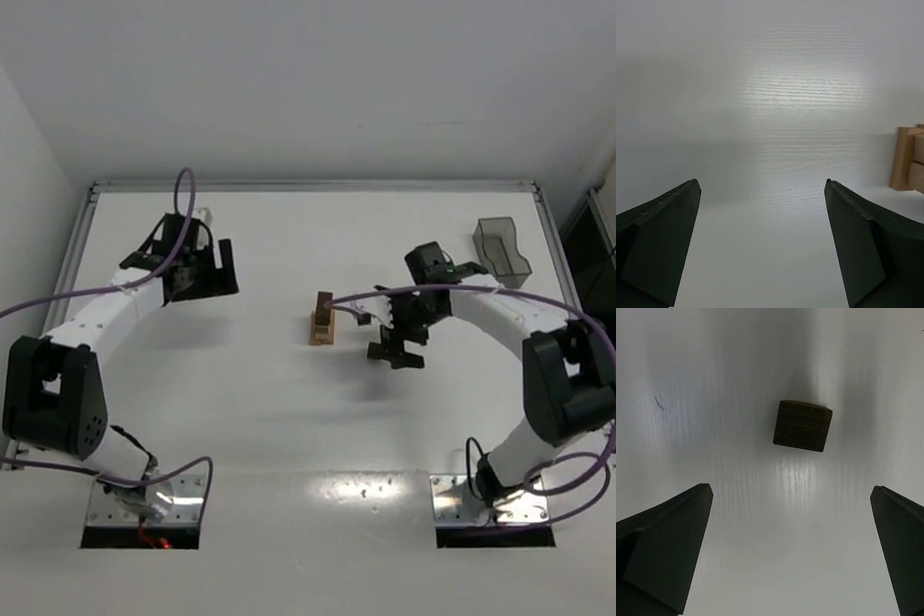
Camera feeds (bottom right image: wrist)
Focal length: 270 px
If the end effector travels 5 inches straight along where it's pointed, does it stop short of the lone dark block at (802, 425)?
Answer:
no
